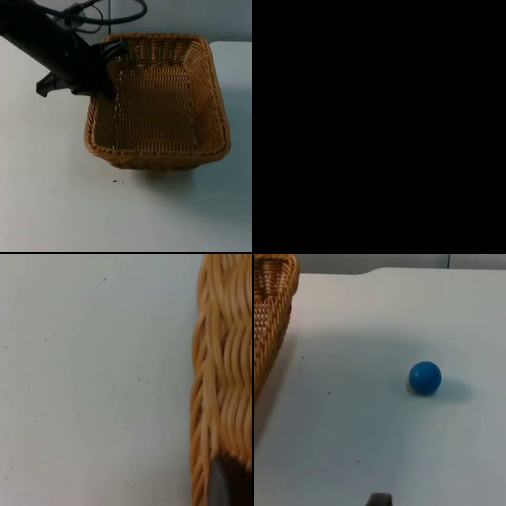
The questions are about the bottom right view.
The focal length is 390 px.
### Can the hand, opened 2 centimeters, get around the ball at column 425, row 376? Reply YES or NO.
NO

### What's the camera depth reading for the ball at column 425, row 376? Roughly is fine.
around 50 centimeters

